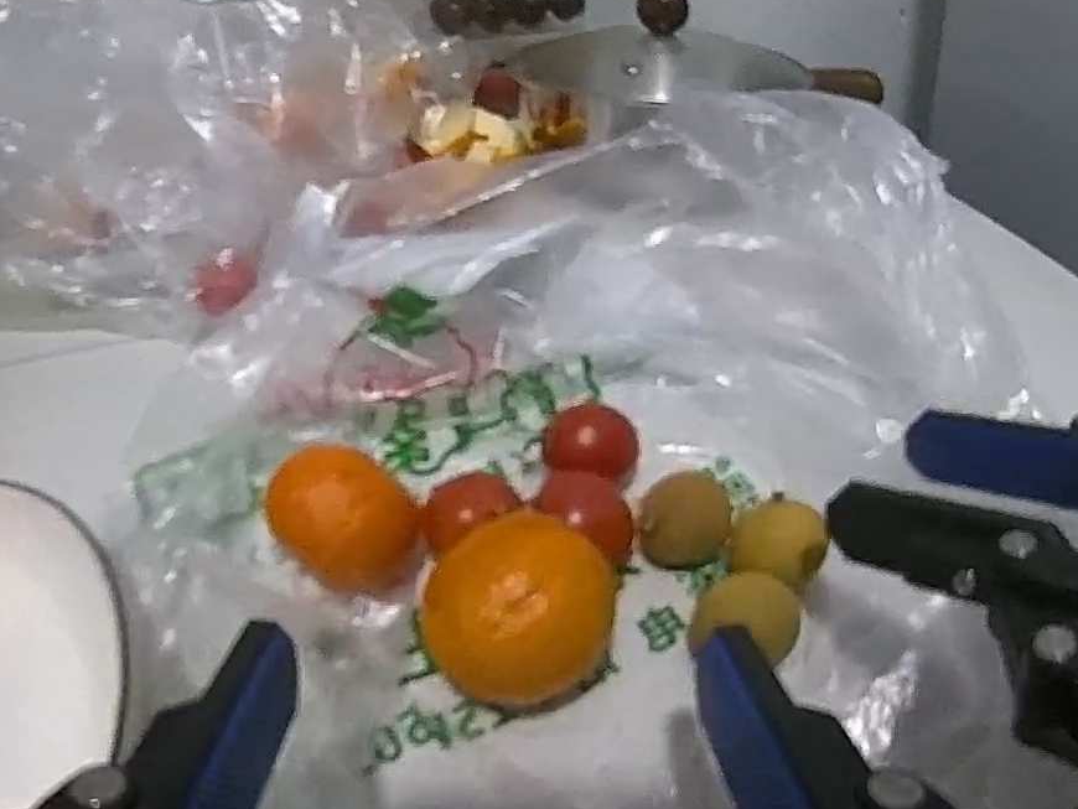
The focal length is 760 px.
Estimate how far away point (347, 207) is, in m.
0.225
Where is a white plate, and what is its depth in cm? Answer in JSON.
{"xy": [9, 689], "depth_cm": 17.3}
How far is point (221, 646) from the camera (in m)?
0.188
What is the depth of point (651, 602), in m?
0.196
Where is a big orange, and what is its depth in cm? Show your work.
Pixel: (518, 611)
Edge pixels: (441, 670), (599, 552)
Span in pixels = sqrt((599 - 441)^2 + (670 - 552)^2) = 197 px
Actual span ≈ 4.3 cm
Depth = focal length * actual span / span in pixels = 760 * 4.3 / 197 = 16.6 cm
